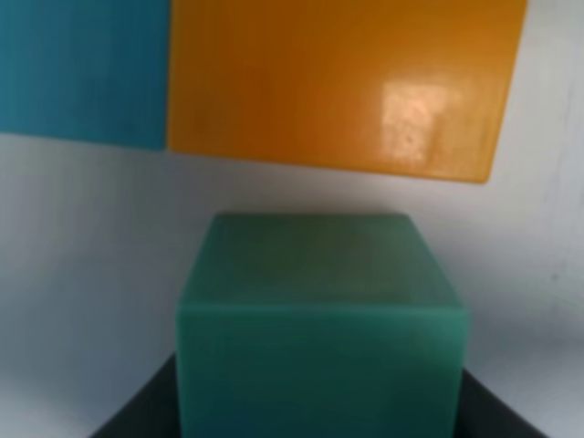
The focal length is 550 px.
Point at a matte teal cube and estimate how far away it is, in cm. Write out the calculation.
Location: (319, 319)
Endpoints: (176, 325), (467, 325)
Size in pixels = 467 - 176 = 291 px
True size: about 4.0 cm
Distance = focal length * true size / size in pixels = 550 * 4.0 / 291 = 7.6 cm
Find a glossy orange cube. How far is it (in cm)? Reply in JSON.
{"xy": [338, 82], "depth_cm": 7.0}
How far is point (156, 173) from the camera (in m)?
0.106
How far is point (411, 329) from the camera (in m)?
0.077
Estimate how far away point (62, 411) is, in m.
0.124
